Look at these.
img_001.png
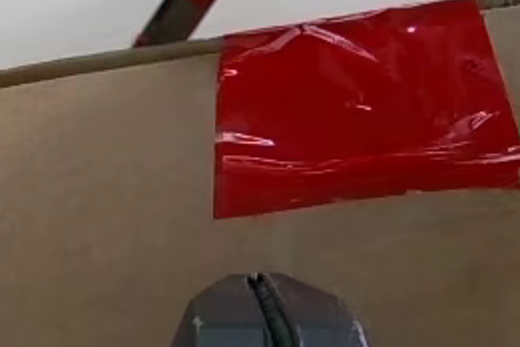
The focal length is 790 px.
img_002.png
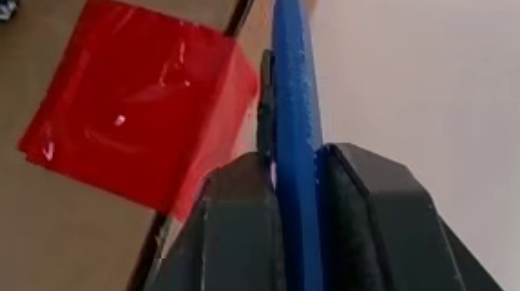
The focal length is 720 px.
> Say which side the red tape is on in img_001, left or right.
right
